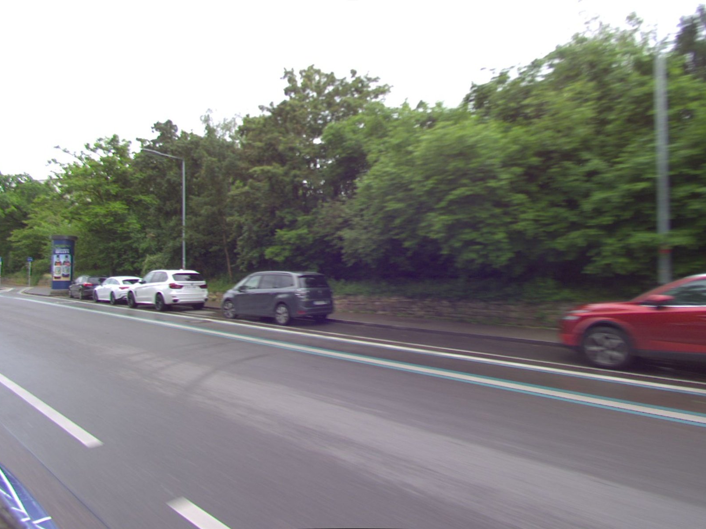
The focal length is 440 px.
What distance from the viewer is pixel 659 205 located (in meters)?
10.2

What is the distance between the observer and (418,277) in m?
17.8

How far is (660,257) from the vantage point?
33.9 feet

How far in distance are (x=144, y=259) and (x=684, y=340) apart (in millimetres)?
32868

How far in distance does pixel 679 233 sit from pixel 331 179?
1328 cm

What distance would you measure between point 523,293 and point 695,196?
4.58 meters

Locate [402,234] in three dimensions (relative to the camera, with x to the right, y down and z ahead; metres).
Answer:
(1.70, -1.01, 15.04)

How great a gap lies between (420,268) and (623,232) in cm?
816

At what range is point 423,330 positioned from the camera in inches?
471

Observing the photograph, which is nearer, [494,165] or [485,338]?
[485,338]

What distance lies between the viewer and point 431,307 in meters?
14.5

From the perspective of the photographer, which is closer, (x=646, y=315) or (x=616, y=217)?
(x=646, y=315)

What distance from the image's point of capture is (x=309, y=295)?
13324mm

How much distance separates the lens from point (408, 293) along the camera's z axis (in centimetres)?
1530

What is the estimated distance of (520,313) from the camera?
1248 cm

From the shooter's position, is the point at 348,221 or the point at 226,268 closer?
the point at 348,221

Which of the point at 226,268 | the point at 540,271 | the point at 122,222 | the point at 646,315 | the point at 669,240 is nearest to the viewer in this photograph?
the point at 646,315

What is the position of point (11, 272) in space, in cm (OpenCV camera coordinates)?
(-4642, 102, 6013)

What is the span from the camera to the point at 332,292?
14.2m

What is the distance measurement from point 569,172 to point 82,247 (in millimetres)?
38669

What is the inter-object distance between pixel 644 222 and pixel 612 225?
2.67 feet

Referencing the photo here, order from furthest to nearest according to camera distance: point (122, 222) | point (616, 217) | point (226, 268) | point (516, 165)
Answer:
point (122, 222) → point (226, 268) → point (516, 165) → point (616, 217)

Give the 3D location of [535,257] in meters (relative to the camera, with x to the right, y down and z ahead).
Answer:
(5.67, -0.22, 13.62)
